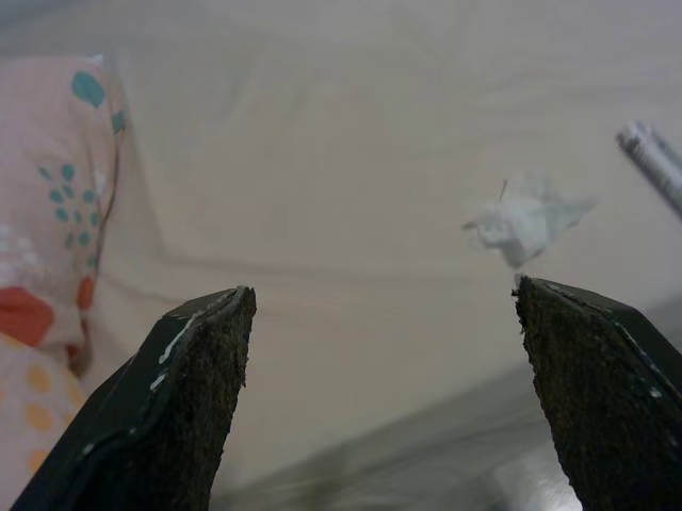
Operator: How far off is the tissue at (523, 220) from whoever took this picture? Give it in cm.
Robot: 36.7 cm
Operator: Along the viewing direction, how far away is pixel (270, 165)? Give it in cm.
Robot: 46.5 cm
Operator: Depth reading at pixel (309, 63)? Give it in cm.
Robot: 55.6 cm
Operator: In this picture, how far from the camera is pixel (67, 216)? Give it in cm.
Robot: 37.4 cm
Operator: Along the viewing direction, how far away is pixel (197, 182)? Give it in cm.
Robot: 47.1 cm
